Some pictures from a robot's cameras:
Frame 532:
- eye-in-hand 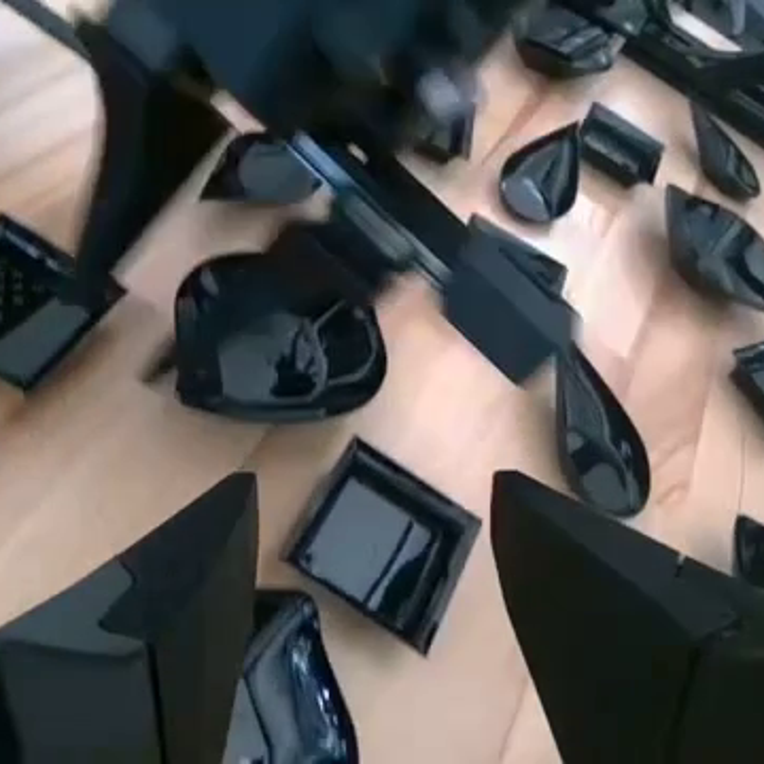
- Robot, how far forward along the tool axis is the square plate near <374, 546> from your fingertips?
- 132 mm
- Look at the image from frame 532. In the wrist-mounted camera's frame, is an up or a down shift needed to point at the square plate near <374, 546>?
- down
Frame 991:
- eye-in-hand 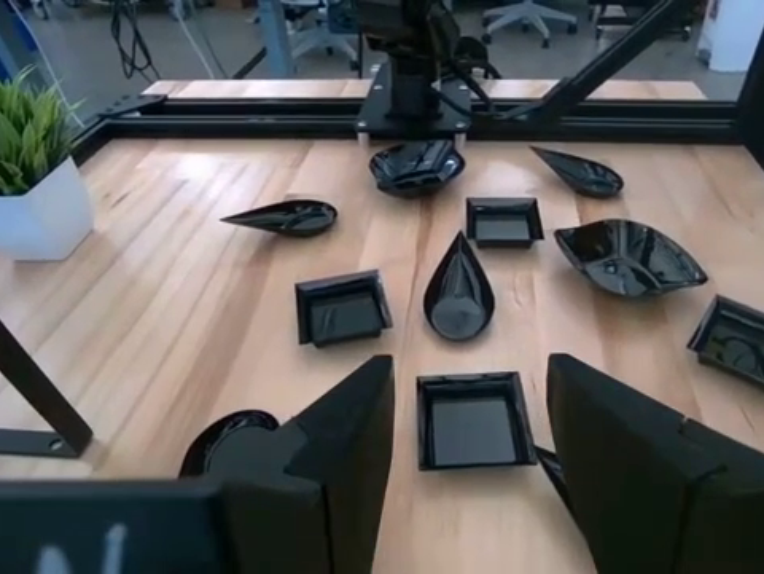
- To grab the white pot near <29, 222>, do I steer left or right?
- left
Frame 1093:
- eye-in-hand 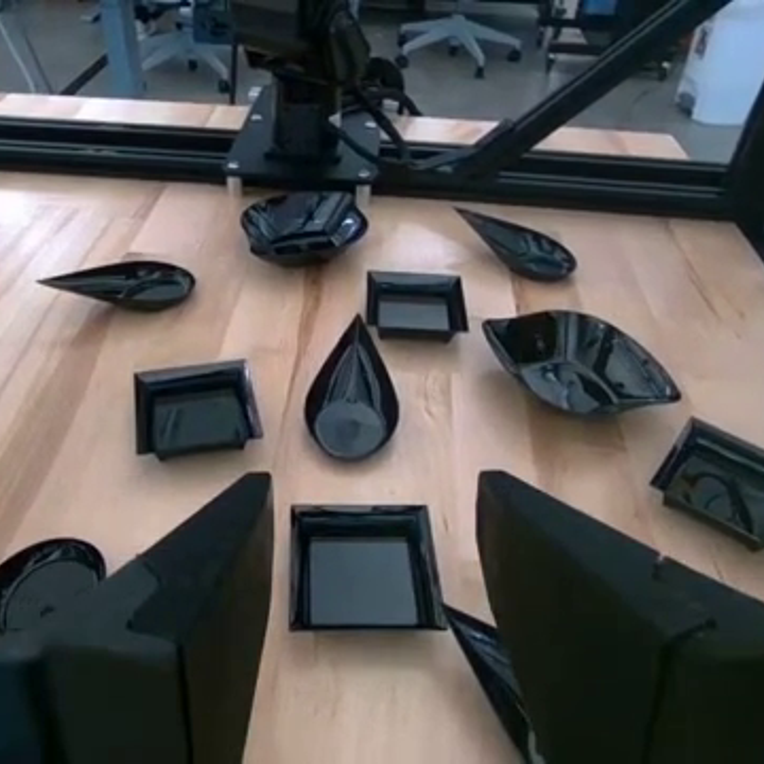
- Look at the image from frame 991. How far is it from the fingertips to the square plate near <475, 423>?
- 195 mm
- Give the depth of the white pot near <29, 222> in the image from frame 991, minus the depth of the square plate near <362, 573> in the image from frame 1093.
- 107 mm
